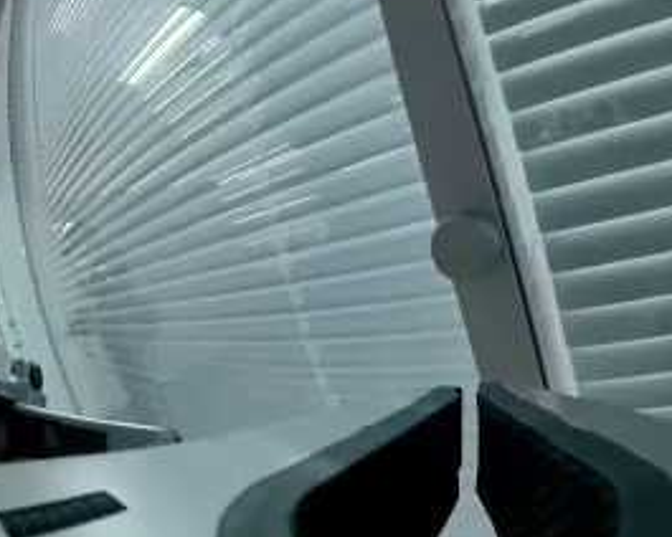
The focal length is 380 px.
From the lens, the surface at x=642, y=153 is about 133 millimetres away.
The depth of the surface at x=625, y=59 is 124 millimetres.
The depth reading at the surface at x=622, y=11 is 117 millimetres.
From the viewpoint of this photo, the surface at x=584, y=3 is 128 millimetres away.
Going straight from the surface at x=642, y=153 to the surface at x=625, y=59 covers 47 millimetres.
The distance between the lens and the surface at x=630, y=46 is 121 millimetres.
